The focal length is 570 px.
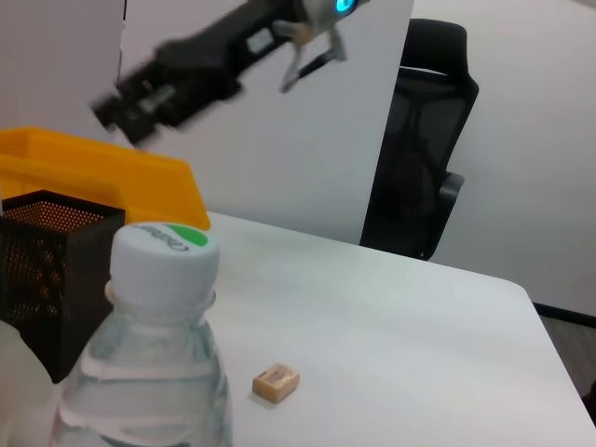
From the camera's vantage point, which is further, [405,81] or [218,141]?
[405,81]

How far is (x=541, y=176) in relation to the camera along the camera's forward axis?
2300 mm

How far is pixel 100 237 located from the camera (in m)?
0.393

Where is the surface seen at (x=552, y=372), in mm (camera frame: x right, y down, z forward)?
(245, 139, 538)

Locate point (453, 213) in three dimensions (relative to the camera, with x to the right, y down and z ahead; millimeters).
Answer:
(676, -50, 2382)

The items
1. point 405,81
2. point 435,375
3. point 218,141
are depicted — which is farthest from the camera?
point 405,81

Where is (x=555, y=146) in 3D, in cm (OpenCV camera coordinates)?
(104.1, -31.2, 226.0)

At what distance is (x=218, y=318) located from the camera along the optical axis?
0.523 m

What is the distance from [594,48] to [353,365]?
7.015 feet

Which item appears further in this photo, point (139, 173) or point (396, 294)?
point (396, 294)

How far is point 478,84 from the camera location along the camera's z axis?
222.6 cm

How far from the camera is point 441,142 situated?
2.012 meters

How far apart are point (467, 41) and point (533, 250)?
906 millimetres

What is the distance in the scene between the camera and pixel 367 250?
0.807 metres

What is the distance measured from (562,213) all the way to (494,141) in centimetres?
42.0

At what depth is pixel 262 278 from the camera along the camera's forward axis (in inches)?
24.97

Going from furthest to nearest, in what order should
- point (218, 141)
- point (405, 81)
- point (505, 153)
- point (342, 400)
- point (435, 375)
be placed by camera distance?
point (505, 153) → point (405, 81) → point (218, 141) → point (435, 375) → point (342, 400)

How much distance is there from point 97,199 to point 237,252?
26.2cm

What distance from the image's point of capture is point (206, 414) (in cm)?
17.8

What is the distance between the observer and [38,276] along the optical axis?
37.0 cm

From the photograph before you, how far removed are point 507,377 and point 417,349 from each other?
3.19 inches

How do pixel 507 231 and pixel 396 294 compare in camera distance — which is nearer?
pixel 396 294

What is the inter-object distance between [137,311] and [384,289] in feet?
1.735
